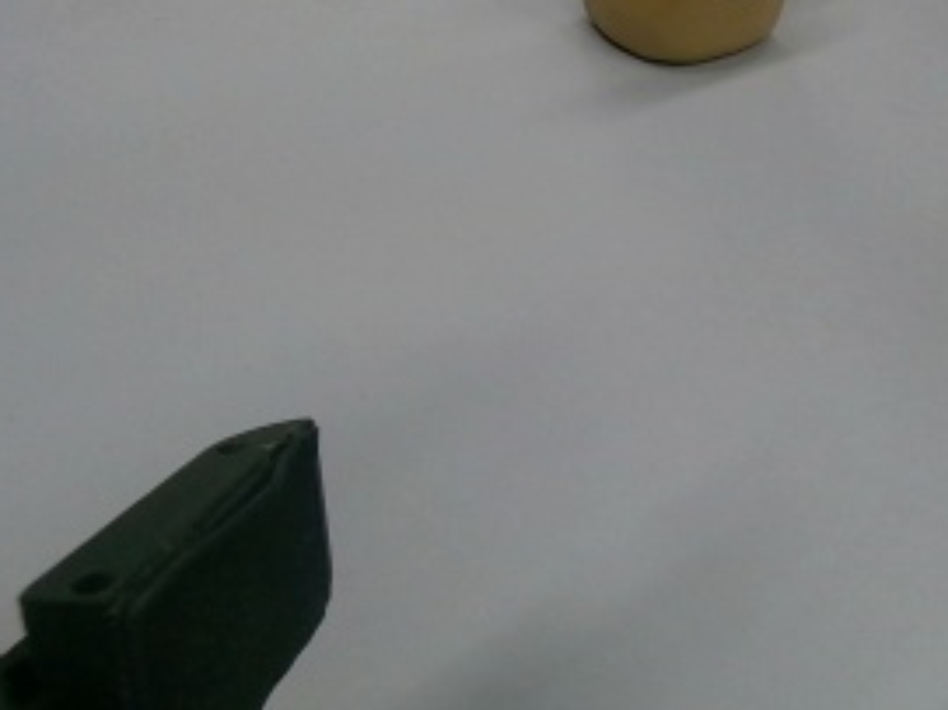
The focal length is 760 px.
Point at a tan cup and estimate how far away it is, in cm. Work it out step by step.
Position in the image: (676, 26)
Edge pixels: (592, 24), (774, 24)
Apparent size = 774 - 592 = 182 px
Real size: about 7.3 cm
Depth = focal length * real size / apparent size = 760 * 7.3 / 182 = 30.5 cm
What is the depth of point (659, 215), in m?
0.23
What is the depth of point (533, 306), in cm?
19.9
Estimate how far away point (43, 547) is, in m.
0.14
